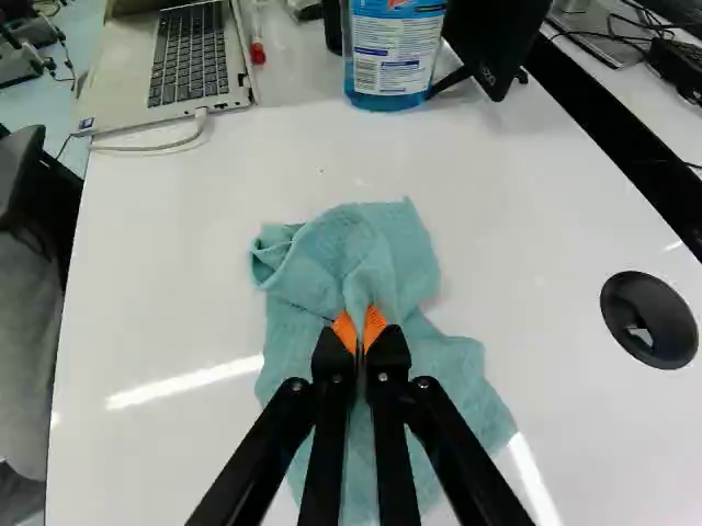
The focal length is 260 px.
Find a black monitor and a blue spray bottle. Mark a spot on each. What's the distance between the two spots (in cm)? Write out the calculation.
Black monitor: at (494, 38), depth ~ 26.3 cm
Blue spray bottle: at (393, 56), depth ~ 28.1 cm
Gap across the image ~ 10.1 cm
Depth gap = 28.1 - 26.3 = 1.8 cm
Total distance = sqrt(gap across the image**2 + depth gap**2) = sqrt(10.1**2 + 1.8**2) = 10.3 cm
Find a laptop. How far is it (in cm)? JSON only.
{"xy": [185, 56], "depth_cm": 36.3}
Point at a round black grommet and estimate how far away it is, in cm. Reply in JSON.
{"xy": [649, 320], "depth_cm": 22.4}
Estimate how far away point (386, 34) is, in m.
0.264
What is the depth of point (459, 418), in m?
0.108
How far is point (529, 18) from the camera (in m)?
0.225
